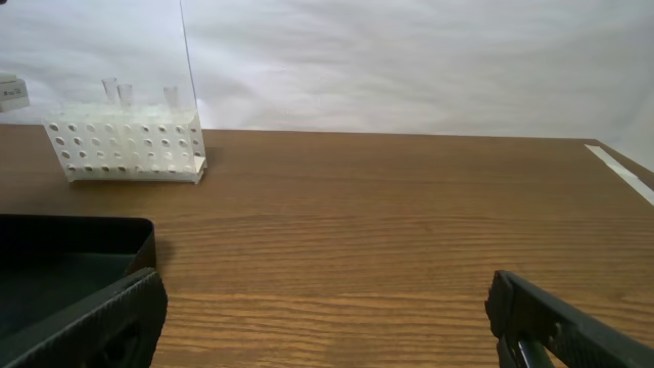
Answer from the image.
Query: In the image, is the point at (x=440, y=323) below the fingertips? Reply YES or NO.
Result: YES
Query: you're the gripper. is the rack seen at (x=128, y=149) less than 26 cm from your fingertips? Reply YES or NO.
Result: NO
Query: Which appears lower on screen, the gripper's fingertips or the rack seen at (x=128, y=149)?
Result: the gripper's fingertips
